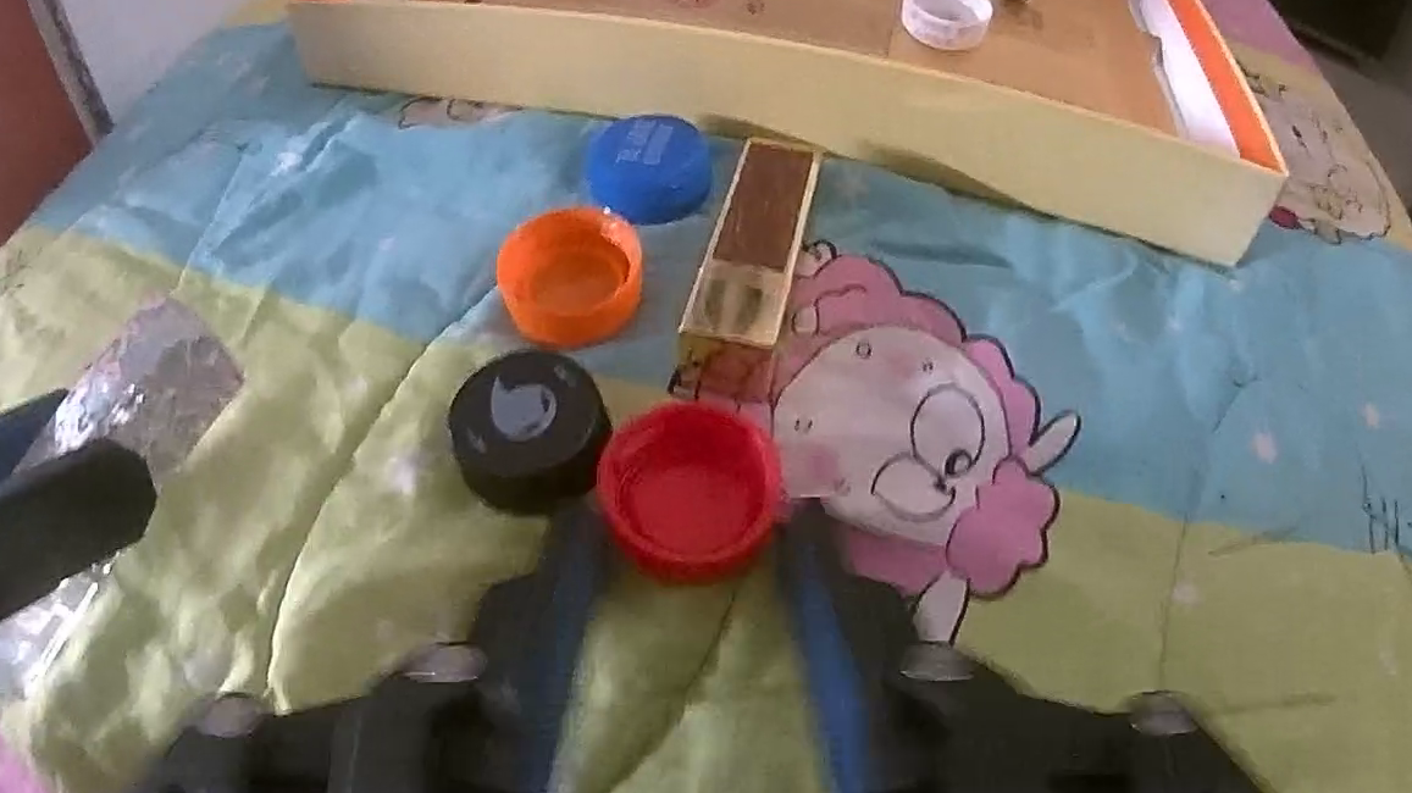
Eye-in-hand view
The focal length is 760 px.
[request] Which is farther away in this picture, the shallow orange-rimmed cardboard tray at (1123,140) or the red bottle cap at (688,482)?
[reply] shallow orange-rimmed cardboard tray
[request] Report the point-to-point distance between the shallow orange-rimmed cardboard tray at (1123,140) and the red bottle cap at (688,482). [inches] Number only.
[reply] 5.1
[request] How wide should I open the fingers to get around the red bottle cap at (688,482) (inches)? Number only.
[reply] 1.2
